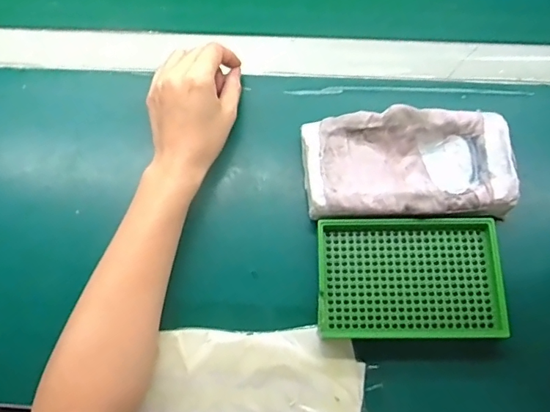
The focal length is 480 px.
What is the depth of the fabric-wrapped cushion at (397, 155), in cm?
39.5
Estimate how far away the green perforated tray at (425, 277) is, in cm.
37.4
